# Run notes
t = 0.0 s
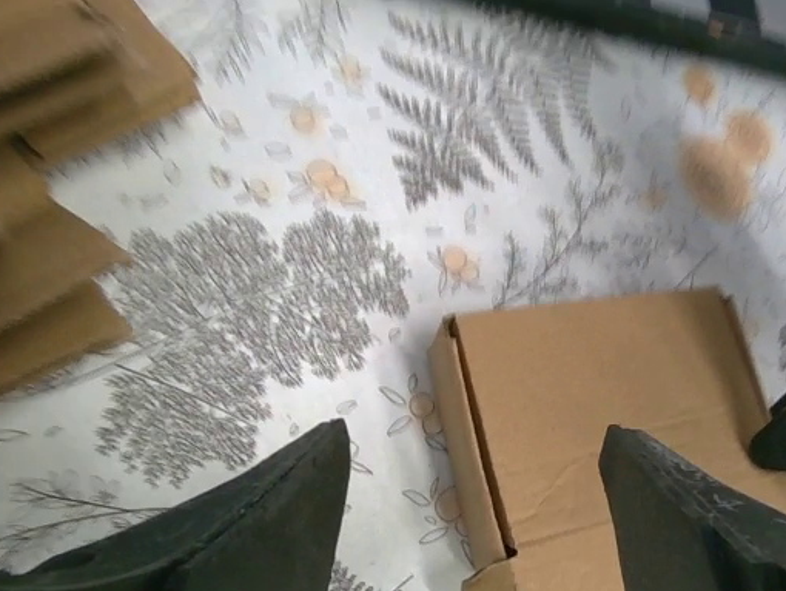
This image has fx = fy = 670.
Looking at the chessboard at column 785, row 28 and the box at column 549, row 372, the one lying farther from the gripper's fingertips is the chessboard.
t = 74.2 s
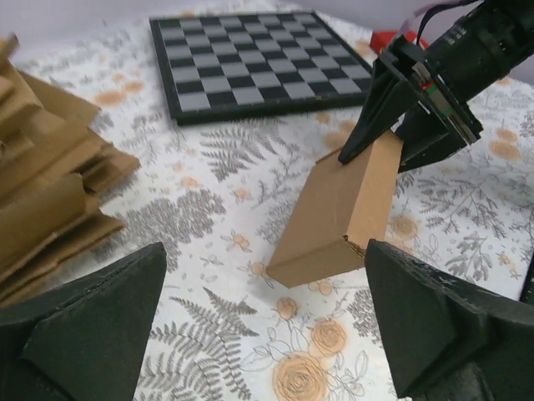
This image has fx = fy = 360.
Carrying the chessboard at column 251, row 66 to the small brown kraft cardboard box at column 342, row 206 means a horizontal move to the right in the frame.
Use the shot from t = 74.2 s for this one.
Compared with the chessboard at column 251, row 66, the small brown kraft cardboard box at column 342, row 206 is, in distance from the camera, closer.
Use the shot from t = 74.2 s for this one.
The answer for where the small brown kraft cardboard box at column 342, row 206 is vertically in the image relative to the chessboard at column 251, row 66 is down.
